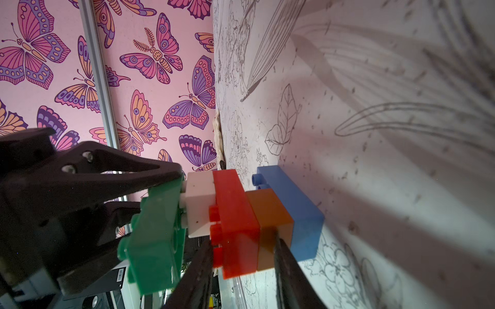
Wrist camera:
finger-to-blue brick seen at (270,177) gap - 6 centimeters
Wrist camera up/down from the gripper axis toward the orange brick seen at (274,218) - up
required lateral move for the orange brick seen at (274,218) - right
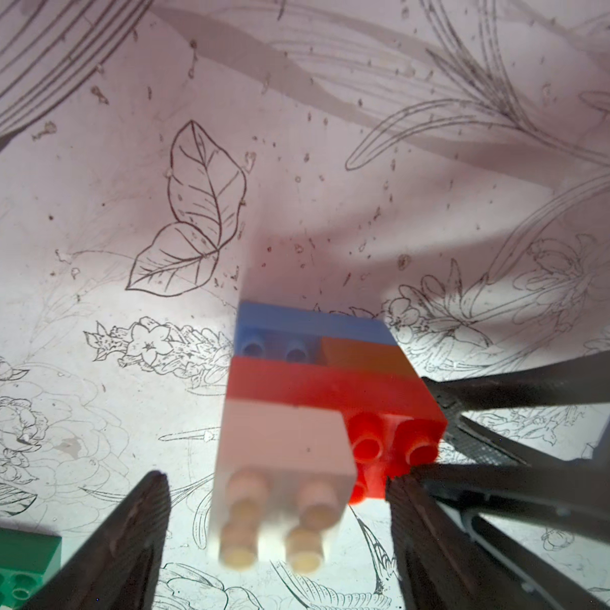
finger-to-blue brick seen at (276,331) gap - 5 centimeters
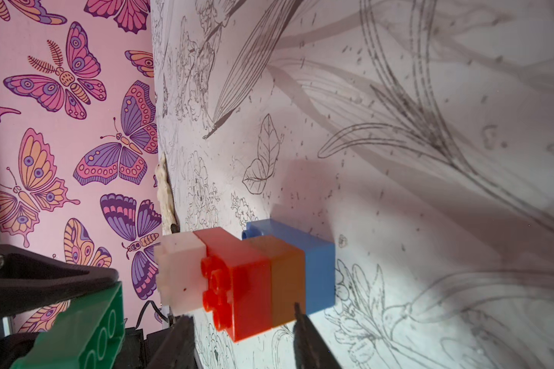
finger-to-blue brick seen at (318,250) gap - 5 centimeters
